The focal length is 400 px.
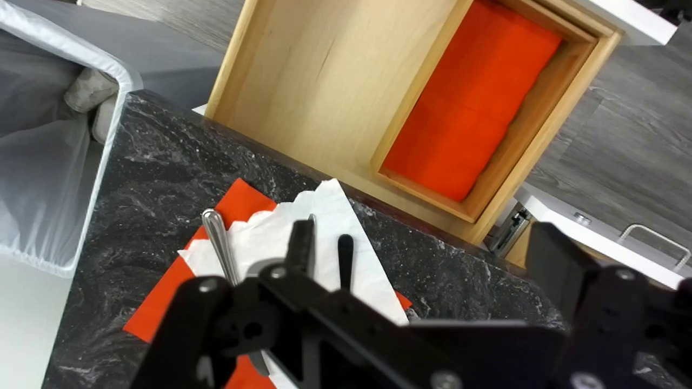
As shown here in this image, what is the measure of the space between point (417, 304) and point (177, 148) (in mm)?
314

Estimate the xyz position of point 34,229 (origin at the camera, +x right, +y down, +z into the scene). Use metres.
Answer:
(-0.522, 0.056, 0.660)

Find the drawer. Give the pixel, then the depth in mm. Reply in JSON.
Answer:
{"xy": [325, 65], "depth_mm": 518}

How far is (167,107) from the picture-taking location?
39.6cm

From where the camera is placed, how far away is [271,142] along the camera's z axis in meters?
0.55

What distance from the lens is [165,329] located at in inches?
3.57

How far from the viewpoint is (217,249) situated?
17.08 inches

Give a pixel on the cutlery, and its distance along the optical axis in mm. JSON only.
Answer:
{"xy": [221, 246], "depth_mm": 435}

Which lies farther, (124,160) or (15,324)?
(15,324)

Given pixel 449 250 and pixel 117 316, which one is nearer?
pixel 449 250

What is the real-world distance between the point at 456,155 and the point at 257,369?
0.38 meters

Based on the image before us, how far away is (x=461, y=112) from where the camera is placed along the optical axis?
0.52 metres

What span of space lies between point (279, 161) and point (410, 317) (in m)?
0.24

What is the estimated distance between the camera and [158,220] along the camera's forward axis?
431 millimetres

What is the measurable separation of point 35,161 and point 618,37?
96.3cm

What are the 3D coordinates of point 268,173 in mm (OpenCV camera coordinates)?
(-83, -24, 410)

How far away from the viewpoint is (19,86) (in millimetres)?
779

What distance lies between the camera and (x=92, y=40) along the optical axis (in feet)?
1.94

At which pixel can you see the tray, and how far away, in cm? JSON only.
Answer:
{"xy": [421, 80], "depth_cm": 47.5}

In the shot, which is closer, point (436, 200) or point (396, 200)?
point (436, 200)
